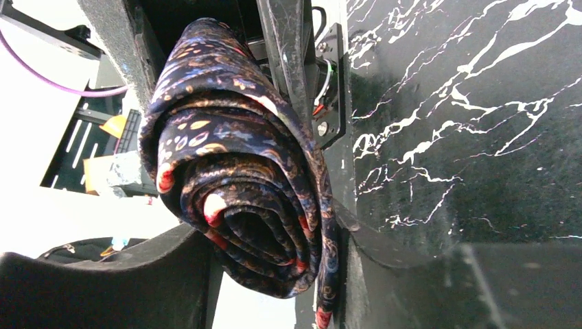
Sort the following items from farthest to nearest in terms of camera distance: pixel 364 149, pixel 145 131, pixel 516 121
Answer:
pixel 364 149
pixel 516 121
pixel 145 131

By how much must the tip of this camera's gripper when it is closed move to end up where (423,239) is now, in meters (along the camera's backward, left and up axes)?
(-0.072, -0.107, -0.036)

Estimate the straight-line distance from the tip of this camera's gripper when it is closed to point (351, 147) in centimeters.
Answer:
21.1

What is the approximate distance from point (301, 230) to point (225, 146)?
38mm

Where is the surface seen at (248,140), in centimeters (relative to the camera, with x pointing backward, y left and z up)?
(-6.6, 1.0, 0.6)

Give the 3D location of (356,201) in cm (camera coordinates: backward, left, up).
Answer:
(-30.8, -6.7, -3.6)

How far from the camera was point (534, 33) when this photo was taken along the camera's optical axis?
183 mm

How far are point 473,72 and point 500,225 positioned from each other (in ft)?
0.37

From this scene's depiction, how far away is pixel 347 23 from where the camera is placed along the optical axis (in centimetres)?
42.1

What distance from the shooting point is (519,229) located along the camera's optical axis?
0.543ft

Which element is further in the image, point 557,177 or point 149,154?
point 557,177

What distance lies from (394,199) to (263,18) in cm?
20.3

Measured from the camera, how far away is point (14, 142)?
2088 millimetres

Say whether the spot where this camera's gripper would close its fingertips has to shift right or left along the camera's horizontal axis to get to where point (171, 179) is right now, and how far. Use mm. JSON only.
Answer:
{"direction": "left", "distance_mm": 20}

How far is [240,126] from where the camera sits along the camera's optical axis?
68mm

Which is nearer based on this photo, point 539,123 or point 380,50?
point 539,123

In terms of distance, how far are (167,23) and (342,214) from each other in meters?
0.11

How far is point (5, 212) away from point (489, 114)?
7.643 feet

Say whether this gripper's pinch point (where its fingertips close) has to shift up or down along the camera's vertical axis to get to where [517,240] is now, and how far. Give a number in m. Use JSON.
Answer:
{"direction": "down", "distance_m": 0.023}

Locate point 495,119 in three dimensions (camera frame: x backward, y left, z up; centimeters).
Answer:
(-19.3, -13.4, 3.1)

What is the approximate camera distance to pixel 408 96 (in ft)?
0.90

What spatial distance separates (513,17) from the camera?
19.8 centimetres

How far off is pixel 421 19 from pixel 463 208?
0.19m

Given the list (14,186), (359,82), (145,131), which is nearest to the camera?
(145,131)

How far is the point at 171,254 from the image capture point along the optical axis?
7.5 cm

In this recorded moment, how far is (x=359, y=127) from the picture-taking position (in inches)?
13.16

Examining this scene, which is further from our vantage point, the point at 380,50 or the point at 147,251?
the point at 380,50
